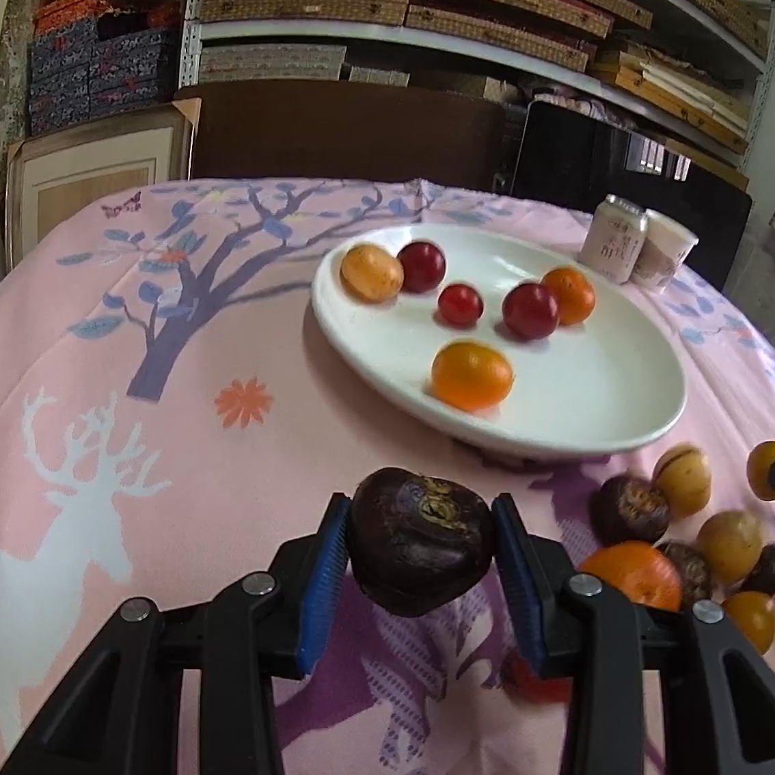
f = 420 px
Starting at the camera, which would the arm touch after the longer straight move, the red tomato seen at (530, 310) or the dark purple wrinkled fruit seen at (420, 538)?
the red tomato

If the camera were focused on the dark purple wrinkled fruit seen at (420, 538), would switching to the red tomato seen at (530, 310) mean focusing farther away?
yes

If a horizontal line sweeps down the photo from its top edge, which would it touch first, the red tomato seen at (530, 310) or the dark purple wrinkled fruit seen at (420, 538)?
the red tomato

